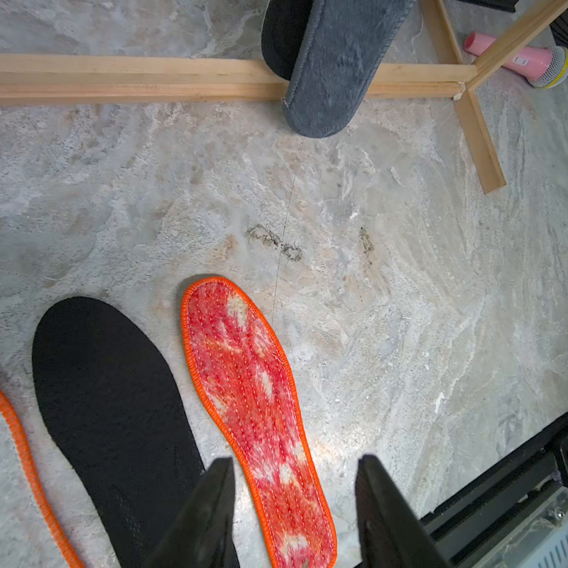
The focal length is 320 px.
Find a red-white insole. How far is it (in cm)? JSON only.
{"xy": [252, 392], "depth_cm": 25.8}
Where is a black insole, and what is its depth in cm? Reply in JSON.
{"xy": [110, 392], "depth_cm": 22.3}
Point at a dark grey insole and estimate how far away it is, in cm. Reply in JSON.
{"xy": [336, 64], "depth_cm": 24.0}
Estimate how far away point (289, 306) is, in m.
0.290
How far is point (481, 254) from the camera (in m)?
0.399
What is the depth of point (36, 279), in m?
0.221
